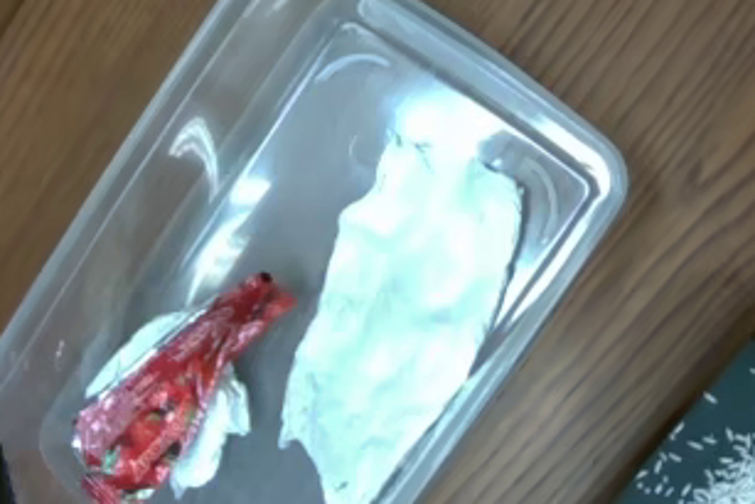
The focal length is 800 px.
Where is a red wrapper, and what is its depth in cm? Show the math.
Pixel: (136, 429)
Edge pixels: (87, 492), (254, 276)
Size in the image = sqrt((254 - 87)**2 + (492 - 276)**2) = 273 px
Actual size ~ 13.3 cm
Distance = focal length * actual size / size in the image = 800 * 13.3 / 273 = 39.0 cm
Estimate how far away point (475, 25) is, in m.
0.416
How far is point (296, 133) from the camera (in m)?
0.438
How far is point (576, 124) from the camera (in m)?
0.346
